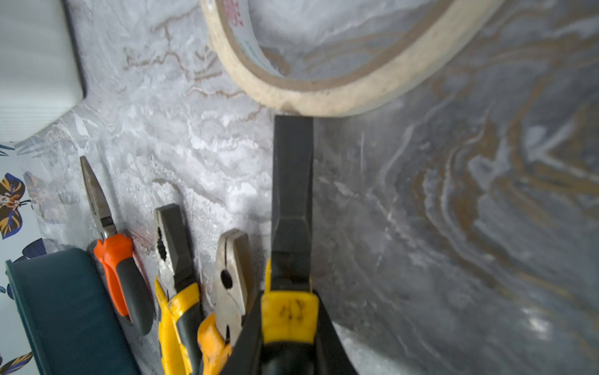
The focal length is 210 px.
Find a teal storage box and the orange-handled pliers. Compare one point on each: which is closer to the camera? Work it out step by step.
Teal storage box: at (78, 342), depth: about 24.1 cm
Orange-handled pliers: at (129, 293), depth: about 18.5 cm
Comparison: 18.5 < 24.1
Closer: orange-handled pliers
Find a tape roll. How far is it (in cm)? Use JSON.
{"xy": [452, 27], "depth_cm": 4.7}
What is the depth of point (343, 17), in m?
0.069
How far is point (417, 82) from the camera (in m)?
0.055
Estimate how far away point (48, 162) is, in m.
0.296
